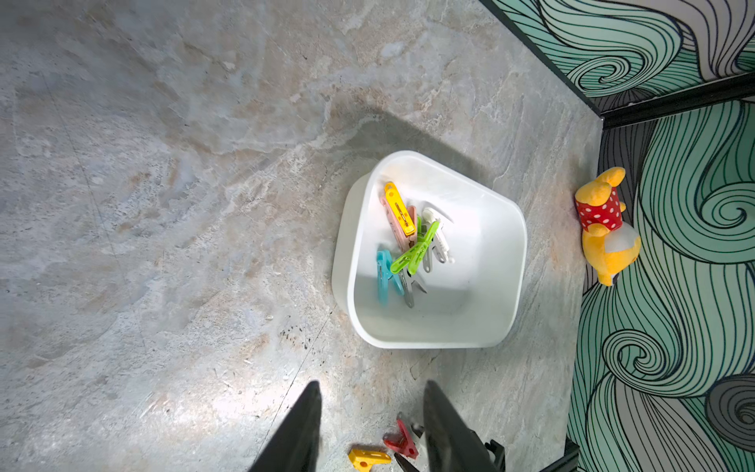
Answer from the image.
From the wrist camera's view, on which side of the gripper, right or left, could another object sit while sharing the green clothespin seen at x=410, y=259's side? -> right
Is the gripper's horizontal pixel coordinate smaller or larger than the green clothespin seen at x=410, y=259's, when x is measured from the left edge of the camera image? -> smaller
